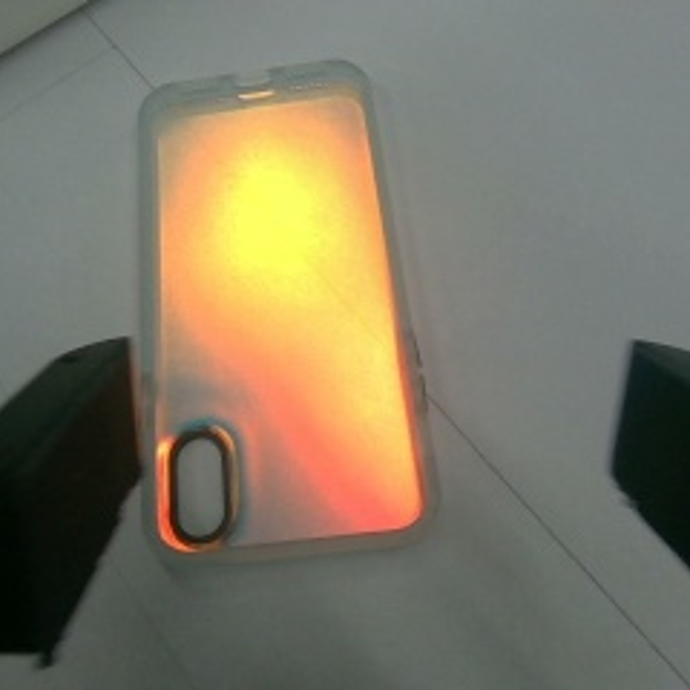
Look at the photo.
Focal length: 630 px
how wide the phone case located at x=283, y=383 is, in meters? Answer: 0.075 meters or so.
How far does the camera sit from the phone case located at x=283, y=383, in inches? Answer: The depth is 6.9 inches.
